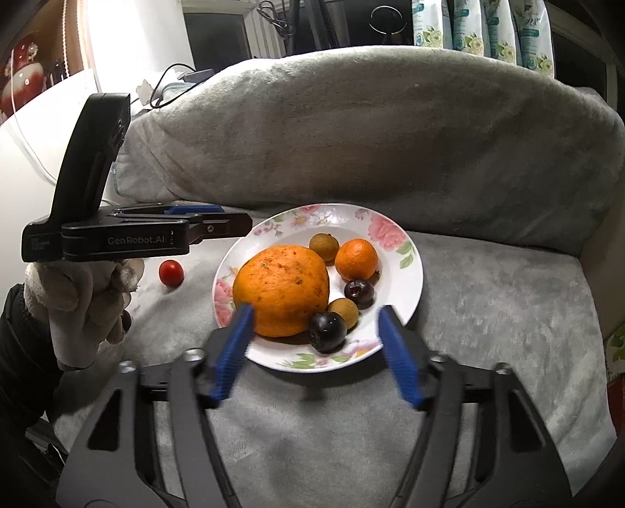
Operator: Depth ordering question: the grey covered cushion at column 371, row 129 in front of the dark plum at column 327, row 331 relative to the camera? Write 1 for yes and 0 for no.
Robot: 0
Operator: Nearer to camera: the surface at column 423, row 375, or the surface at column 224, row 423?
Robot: The surface at column 423, row 375.
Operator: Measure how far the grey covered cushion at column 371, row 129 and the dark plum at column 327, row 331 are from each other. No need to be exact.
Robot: 0.17 metres.
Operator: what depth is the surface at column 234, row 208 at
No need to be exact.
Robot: 0.35 metres.
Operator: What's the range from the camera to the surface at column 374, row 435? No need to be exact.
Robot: 0.11 metres.
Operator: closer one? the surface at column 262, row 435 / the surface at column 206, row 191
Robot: The surface at column 262, row 435.
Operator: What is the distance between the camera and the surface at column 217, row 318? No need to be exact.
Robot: 0.17 metres.
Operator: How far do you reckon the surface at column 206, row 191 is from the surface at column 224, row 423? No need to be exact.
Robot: 0.32 metres.
